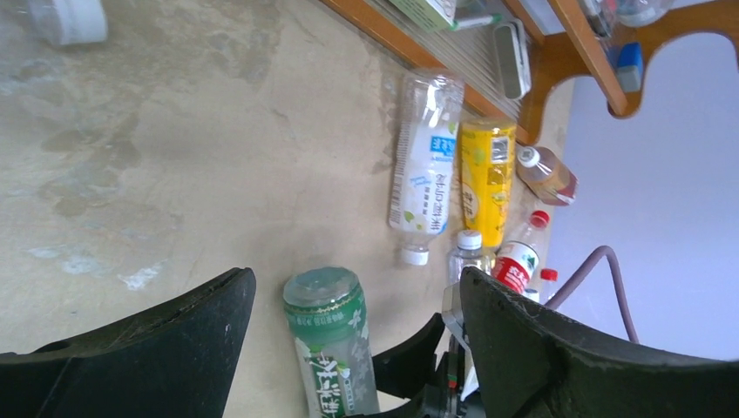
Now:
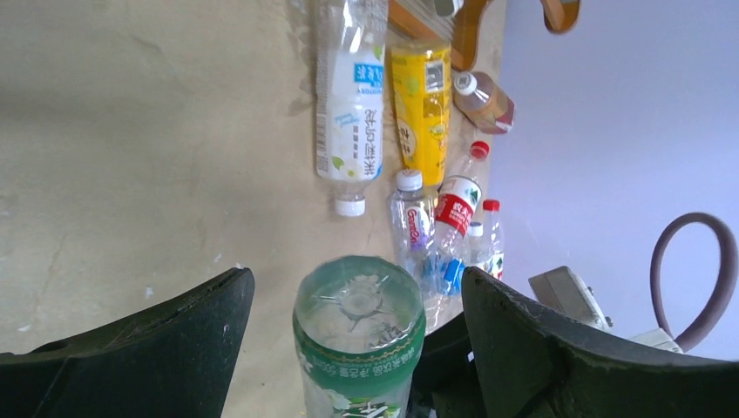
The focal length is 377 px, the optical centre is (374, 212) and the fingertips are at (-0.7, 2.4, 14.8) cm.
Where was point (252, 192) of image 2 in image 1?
[335, 234]
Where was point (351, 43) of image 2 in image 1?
[430, 120]
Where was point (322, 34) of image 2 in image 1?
[406, 111]
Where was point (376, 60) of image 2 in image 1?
[450, 134]
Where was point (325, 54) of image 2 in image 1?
[407, 126]
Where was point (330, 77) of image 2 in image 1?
[410, 145]
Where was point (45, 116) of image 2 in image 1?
[210, 161]
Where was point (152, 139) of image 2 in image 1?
[271, 184]
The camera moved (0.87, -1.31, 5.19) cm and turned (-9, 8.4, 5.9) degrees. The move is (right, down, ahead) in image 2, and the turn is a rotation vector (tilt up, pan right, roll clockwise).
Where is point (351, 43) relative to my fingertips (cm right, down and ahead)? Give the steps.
In image 1: (430, 120)
Lens distortion: small
With the camera's turn undone = (430, 120) rotated by (9, -8.4, -5.9) degrees = (363, 53)
Disparity in x = 363 − 351 = 12 px
Pixels from centre = 363 − 374 = -11 px
Depth = (focal length × move right − pixels from centre × move ahead) / disparity = (377 × 0.87 − (-11) × 5.19) / 12 = (327.99 − (-57.09)) / 12 = 385.08 / 12 = 32.1 cm
Right of the camera = (x − centre x) × depth / focal length = (351 − 374) × 32.1 / 377 = -2.0 cm
Down from the camera = (y − centre y) × depth / focal length = (43 − 212) × 32.1 / 377 = -14.4 cm
From the fingertips = (right, down, depth) − fingertips = (-2.0, -14.4, 32.1) − (-0.7, 2.4, 14.8) = (-1.3, -16.8, 17.3) cm
If I closed now, would that point be between the fingertips? no
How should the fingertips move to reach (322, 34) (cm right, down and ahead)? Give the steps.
In image 1: (406, 111)
Lens distortion: small, but the shift is too small to rely on once the turn is undone
Depth ≈ 32.3 cm
Right of the camera ≈ -4.6 cm
Down from the camera ≈ -15.4 cm
From the fingertips = (right, down, depth) − fingertips = (-4.6, -15.4, 32.3) − (-0.7, 2.4, 14.8) = (-3.9, -17.8, 17.5) cm
If I closed now, would that point be between the fingertips? no
